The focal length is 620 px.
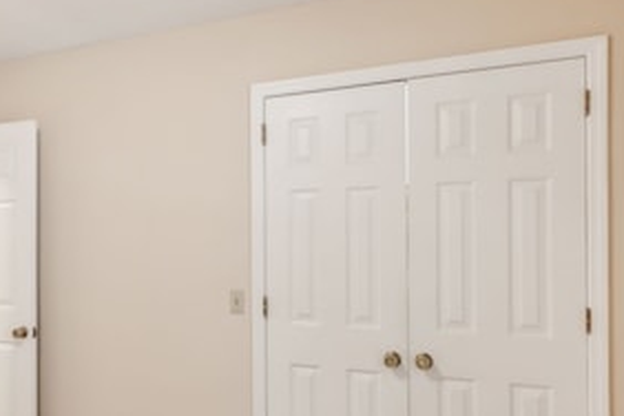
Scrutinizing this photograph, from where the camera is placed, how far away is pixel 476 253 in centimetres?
269

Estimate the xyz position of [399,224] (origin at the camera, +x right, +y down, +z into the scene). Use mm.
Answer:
(336, 79, 2772)

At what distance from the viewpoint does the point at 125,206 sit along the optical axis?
3186 mm

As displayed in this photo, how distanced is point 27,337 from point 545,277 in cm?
250

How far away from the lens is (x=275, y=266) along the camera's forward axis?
293 cm

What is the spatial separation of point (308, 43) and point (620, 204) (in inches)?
54.9

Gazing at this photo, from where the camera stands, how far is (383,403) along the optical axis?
9.00ft

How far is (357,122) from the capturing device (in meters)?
2.86

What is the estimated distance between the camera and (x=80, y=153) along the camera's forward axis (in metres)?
3.28

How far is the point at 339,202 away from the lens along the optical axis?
285 centimetres

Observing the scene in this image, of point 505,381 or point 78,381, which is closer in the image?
point 505,381

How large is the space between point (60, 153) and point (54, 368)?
3.98 ft

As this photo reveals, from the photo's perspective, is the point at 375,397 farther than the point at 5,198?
No

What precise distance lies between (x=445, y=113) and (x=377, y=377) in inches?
44.3

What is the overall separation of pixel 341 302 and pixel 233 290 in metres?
0.53

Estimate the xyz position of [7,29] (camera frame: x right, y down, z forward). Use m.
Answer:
(-1.54, -0.91, 3.00)

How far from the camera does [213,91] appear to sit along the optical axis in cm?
309

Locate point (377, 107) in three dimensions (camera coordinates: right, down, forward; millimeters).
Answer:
(245, -416, 2837)

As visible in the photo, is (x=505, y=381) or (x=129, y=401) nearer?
(x=505, y=381)

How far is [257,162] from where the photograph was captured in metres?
2.97

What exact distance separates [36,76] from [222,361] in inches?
76.4
